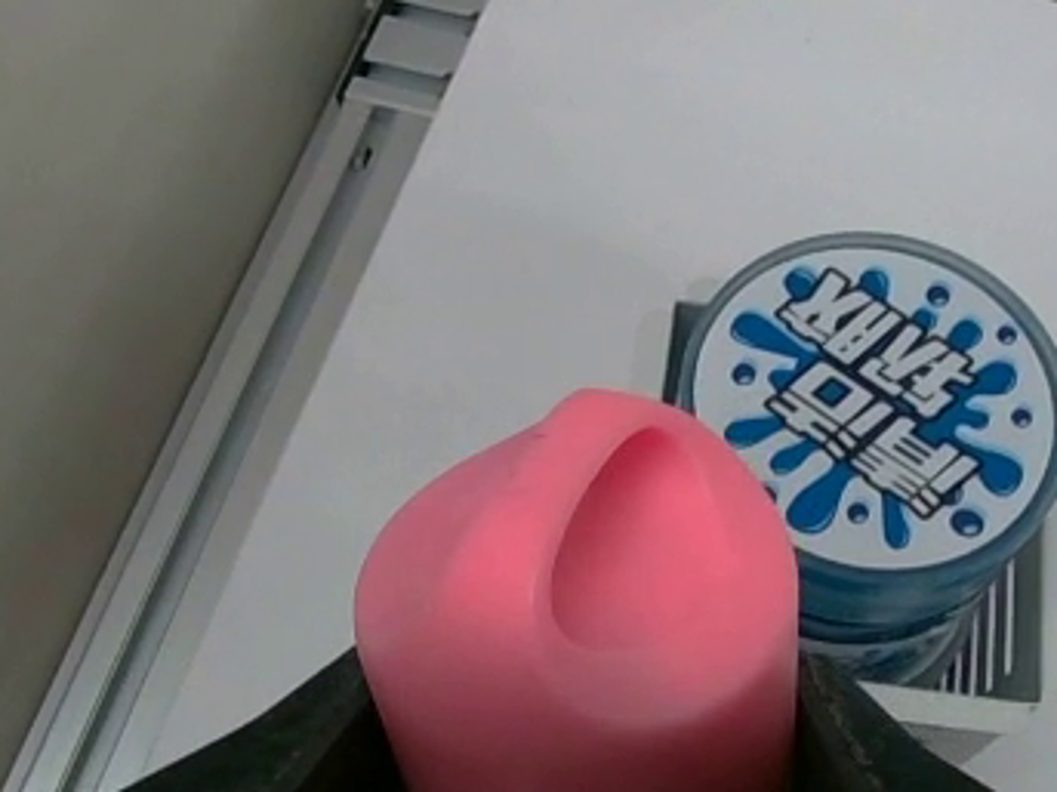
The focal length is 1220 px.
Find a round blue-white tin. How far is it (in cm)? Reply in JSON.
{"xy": [879, 377], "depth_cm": 19.4}
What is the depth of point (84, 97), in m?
0.305
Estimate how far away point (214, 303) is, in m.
0.387
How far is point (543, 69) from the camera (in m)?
0.398
